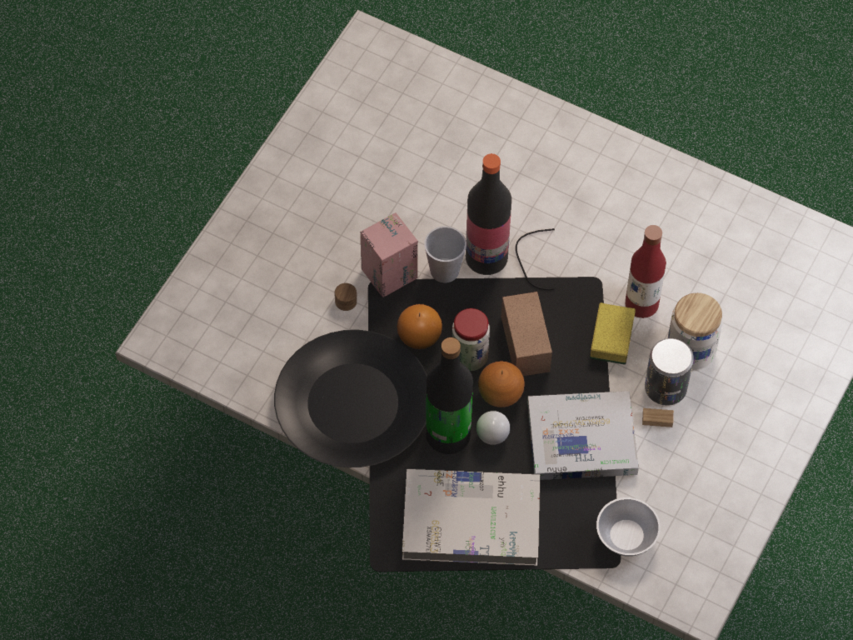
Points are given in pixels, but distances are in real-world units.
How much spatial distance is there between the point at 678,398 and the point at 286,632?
1047 mm

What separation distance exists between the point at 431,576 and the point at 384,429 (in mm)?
766

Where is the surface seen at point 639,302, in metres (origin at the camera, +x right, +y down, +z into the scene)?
(0.369, -0.031, 4.096)

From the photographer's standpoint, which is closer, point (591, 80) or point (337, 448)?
point (337, 448)

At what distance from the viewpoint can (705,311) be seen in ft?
13.126

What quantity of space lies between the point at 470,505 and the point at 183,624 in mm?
964

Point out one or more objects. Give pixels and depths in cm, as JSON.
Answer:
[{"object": "bottle", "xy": [646, 275], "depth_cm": 402.0}]

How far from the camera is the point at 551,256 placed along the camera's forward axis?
4204 millimetres

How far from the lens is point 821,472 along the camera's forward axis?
190.11 inches

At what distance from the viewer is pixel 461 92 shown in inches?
172.71

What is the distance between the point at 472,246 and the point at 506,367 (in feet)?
0.811

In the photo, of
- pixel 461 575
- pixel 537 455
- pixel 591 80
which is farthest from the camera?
pixel 591 80

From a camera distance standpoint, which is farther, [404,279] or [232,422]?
[232,422]

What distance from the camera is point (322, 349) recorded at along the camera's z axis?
13.396 ft

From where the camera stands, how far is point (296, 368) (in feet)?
13.328

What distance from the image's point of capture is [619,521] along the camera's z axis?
12.899 ft

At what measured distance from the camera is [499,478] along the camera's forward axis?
12.927ft

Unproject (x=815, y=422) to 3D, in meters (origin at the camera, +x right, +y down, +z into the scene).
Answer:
(0.665, 0.176, 4.035)
